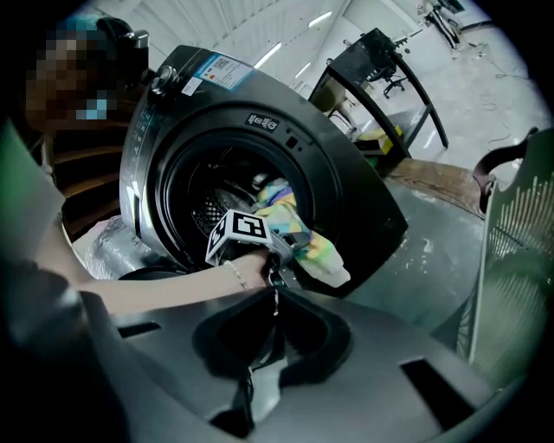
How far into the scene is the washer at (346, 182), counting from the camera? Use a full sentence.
The washer at (346, 182) appears at a camera distance of 246 millimetres.
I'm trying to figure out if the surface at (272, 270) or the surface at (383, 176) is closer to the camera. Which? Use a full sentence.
The surface at (272, 270) and the surface at (383, 176) differ in depth, and the closer of them is the surface at (272, 270).
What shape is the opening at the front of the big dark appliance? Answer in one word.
Round
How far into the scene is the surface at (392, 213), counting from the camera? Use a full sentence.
The surface at (392, 213) appears at a camera distance of 289 millimetres.
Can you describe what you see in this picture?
An arm reaches toward the open door of a dark front-loading washing machine, where a colorful cloth hangs from the opening, with a light green slotted basket to the right.
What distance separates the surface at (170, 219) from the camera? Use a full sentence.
Seen from the camera, the surface at (170, 219) lies at a depth of 288 millimetres.
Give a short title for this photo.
Colorful cloth at a washing machine
